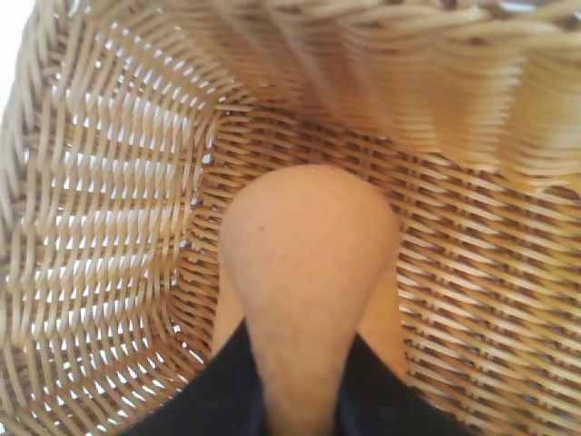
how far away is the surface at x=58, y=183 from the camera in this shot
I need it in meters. 0.175
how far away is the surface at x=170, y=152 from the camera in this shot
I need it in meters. 0.207
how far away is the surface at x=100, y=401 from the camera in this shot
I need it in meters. 0.191
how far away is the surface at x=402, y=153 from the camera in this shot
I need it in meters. 0.184
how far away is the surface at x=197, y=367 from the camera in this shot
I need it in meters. 0.214
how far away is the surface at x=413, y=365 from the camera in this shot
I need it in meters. 0.178
